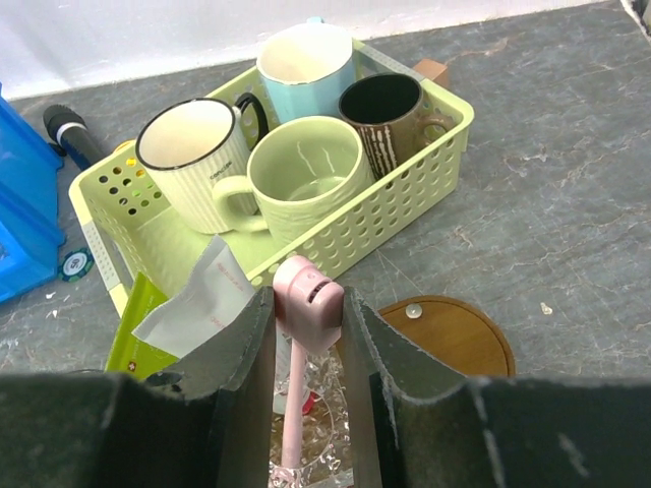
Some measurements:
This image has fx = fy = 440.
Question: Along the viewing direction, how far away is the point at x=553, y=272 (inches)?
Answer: 13.2 inches

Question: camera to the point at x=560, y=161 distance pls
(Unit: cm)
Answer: 38.9 centimeters

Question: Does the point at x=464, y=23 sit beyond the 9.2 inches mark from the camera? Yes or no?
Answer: yes

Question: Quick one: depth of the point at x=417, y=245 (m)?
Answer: 0.372 meters

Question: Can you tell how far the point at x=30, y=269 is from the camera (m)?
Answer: 0.398 meters

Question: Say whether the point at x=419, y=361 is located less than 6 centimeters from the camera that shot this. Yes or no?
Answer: no

